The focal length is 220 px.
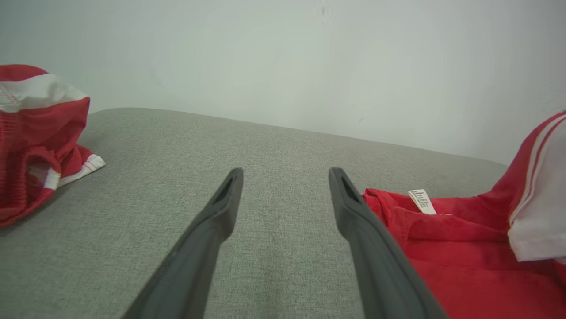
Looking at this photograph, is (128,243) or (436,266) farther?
(436,266)

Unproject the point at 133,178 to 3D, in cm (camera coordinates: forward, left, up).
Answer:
(22.4, 15.4, -2.8)

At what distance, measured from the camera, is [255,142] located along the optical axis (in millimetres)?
333

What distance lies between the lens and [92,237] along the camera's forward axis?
165mm

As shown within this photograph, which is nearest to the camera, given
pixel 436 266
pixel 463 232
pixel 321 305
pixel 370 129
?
pixel 321 305

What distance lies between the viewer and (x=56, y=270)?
0.466 ft

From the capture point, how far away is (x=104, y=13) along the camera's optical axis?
0.459 metres

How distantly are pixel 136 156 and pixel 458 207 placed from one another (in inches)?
15.15

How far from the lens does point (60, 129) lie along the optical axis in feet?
0.658

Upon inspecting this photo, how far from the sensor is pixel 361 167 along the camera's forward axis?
1.047 feet

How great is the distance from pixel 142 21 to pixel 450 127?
0.857 metres

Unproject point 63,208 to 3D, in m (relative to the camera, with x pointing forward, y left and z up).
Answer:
(0.183, 0.193, -0.050)

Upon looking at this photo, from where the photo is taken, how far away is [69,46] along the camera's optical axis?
48.3cm

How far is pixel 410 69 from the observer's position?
1.767ft

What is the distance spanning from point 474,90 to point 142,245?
80.1 centimetres

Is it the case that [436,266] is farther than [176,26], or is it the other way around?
[176,26]

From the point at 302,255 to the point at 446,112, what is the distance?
64.9 cm

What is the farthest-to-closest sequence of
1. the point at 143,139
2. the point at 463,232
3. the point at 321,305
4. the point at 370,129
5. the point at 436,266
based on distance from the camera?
the point at 370,129 > the point at 143,139 > the point at 463,232 > the point at 436,266 > the point at 321,305

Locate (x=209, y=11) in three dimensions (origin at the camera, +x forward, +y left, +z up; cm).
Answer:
(46.7, 15.5, 31.2)

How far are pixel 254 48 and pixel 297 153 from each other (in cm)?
31.9

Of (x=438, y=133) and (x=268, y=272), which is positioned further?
(x=438, y=133)

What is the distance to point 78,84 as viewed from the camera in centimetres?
52.2

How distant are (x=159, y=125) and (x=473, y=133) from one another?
83.5 centimetres
